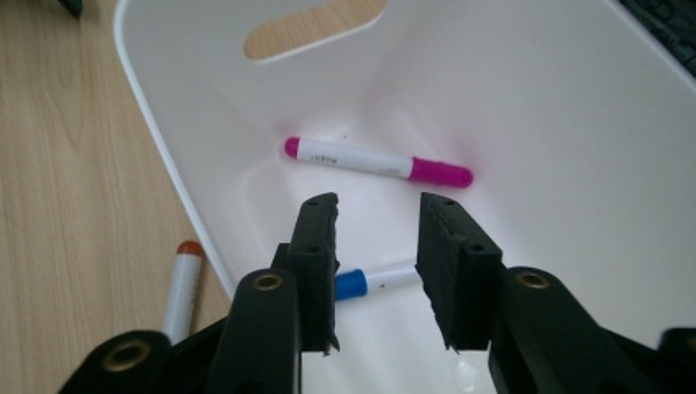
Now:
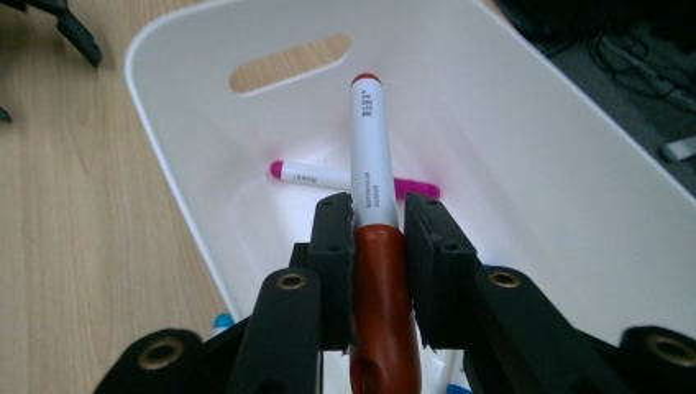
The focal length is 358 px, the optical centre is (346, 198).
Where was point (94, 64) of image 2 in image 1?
[75, 15]
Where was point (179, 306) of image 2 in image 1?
[186, 300]
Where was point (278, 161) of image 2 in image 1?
[293, 138]
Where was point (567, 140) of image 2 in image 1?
[650, 133]
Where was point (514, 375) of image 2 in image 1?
on the gripper
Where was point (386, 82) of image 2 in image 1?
[421, 52]
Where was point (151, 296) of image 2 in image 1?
[154, 289]
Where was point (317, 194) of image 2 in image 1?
[337, 176]
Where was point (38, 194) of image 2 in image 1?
[19, 171]
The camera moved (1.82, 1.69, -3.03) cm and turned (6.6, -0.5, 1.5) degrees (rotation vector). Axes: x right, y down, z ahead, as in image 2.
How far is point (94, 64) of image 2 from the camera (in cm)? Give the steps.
In image 1: (75, 15)
Lens distortion: small
Without the rotation = (75, 15) rotated by (-6.6, 0.5, -1.5) degrees = (89, 72)
Disparity in y = 72 − 64 = 8 px, too small to triangulate
Estimated depth ≈ 31.0 cm
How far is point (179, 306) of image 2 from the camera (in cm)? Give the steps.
In image 1: (186, 300)
Lens distortion: small
Without the rotation = (186, 300) rotated by (-6.6, 0.5, -1.5) degrees = (187, 350)
Disparity in y = 350 − 306 = 44 px
Pixels from centre = 350 − 198 = 152 px
Depth = (focal length × move down − pixels from centre × move ahead) ÷ disparity = (358 × 1.69 − 152 × (-3.03)) ÷ 44 = (605.02 − (-460.56)) ÷ 44 = 1065.58 ÷ 44 = 24.2 cm
